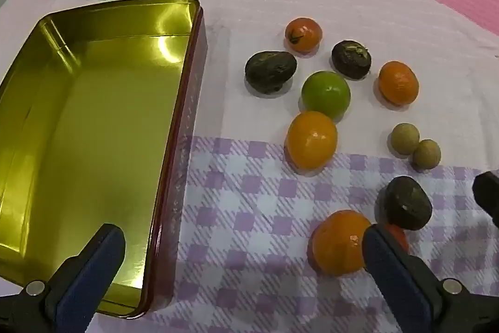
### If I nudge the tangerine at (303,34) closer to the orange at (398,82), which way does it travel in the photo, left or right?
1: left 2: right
2

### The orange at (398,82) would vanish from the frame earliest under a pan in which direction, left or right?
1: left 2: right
1

